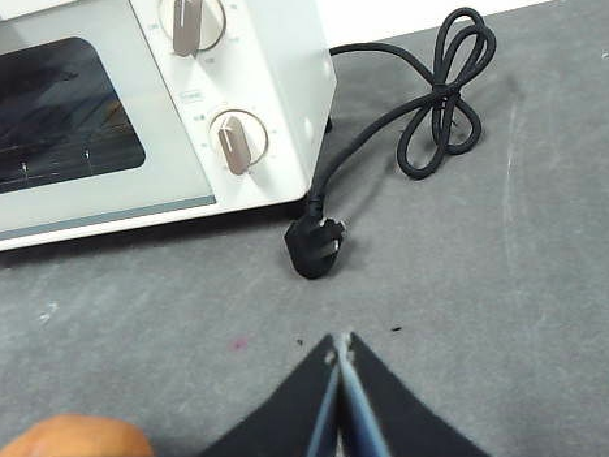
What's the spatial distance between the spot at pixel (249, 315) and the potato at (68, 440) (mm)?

Close to 135 mm.

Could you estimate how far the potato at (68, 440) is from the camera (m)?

0.227 m from the camera.

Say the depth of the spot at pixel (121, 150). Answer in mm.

Looks like 391 mm.

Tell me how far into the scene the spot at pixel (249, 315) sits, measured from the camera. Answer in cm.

Roughly 34.6 cm from the viewpoint.

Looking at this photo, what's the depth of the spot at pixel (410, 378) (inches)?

Depth: 10.8 in.

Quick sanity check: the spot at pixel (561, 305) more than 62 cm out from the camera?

No.

